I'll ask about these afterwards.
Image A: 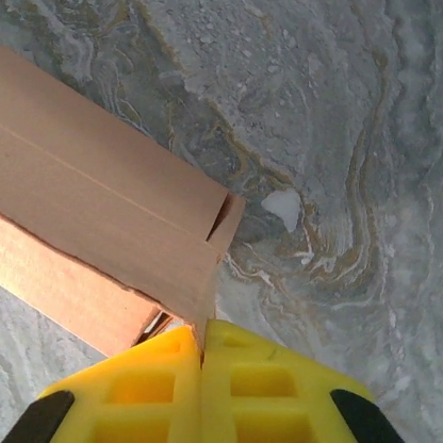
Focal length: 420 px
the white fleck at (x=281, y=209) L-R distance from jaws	right 4.2 centimeters
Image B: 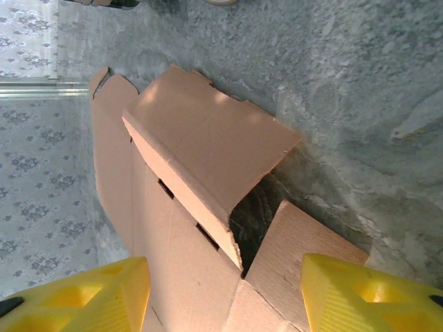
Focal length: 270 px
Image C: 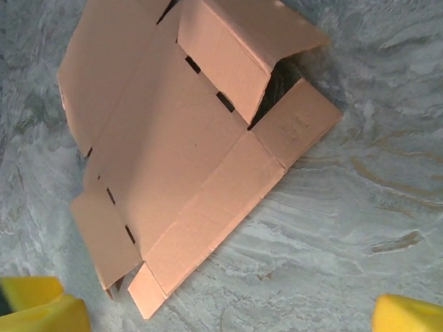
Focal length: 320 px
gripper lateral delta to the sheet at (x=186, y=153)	left 3.1 centimeters
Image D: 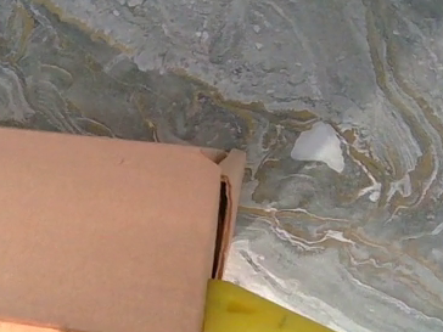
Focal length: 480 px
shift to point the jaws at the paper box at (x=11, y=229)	left 3.6 centimeters, up 1.7 centimeters
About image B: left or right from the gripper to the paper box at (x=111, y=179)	left
